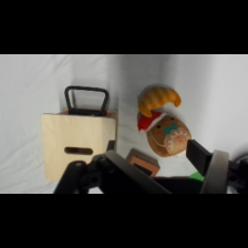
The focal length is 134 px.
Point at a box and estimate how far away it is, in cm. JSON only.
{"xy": [78, 145], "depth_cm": 29.0}
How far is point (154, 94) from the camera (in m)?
0.333
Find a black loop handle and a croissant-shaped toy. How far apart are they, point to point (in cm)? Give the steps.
Black loop handle: pixel (85, 101), depth ≈ 37.1 cm
Croissant-shaped toy: pixel (160, 97), depth ≈ 33.2 cm
Offset across the image ≈ 19.5 cm
Depth offset = 37.1 − 33.2 = 3.9 cm
Distance = √(offset across the image² + depth offset²) = √(19.5² + 3.9²) = 19.9 cm
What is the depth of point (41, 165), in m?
0.421
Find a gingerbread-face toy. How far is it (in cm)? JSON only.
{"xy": [168, 136], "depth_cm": 32.2}
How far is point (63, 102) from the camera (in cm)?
37.2
